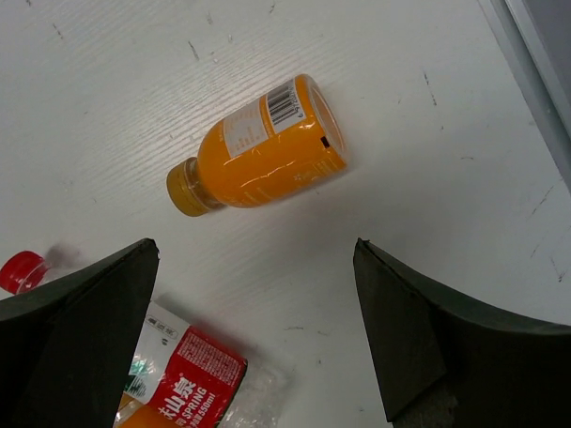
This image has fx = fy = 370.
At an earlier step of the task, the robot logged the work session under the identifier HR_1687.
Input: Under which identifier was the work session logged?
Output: HR_1687
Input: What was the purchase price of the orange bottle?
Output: The price of the orange bottle cannot be determined from the photo.
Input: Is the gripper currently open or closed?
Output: It is open.
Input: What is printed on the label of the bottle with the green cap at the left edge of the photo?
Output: The cap of the bottle at the left edge is red rather than green, and its red label bears white lettering that includes the word "SPRING".
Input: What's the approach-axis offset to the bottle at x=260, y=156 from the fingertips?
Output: 7.4 cm
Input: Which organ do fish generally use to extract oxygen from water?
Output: Fish generally use their gills to extract oxygen from water.
